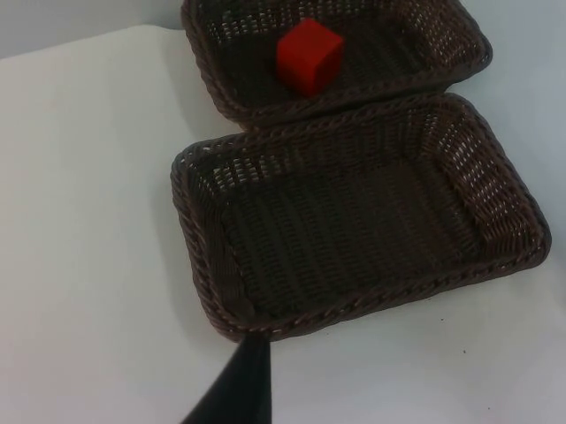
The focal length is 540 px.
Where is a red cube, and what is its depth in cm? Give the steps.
Location: (309, 55)
Edges: (290, 86), (326, 28)
Span in the image = sqrt((326 - 290)^2 + (86 - 28)^2) = 68 px
Physical span ≈ 6.8 cm
Distance from the camera = focal length * physical span / span in the image = 540 * 6.8 / 68 = 54.0 cm
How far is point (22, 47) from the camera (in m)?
0.612
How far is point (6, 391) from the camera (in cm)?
42.9
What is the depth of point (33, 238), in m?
0.499
